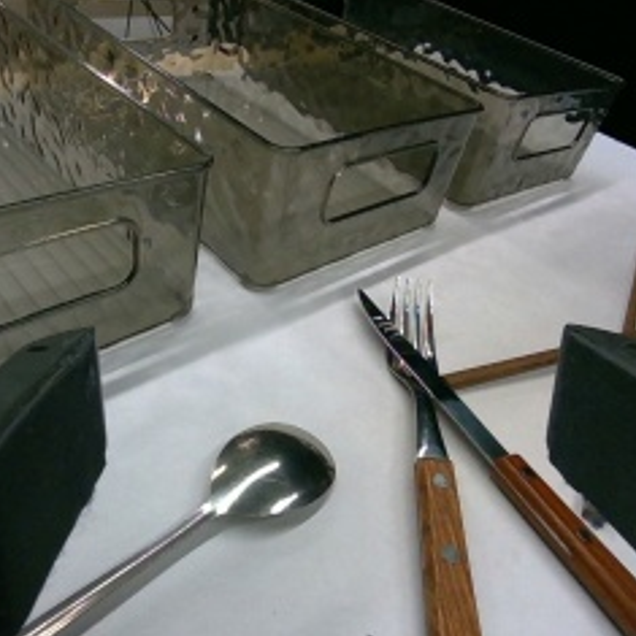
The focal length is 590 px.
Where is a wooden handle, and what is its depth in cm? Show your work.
Position in the image: (450, 599)
Edges: (422, 552), (465, 547)
Span in pixels = √((465 − 422)² + (552 − 547)²) = 43 px
Physical span ≈ 1.4 cm
Distance = focal length × physical span ÷ span in pixels = 590 × 1.4 ÷ 43 = 19.2 cm
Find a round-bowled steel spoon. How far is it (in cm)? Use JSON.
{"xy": [271, 477], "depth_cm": 20.8}
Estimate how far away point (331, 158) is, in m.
0.26
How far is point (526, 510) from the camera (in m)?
0.21
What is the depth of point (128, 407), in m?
0.22
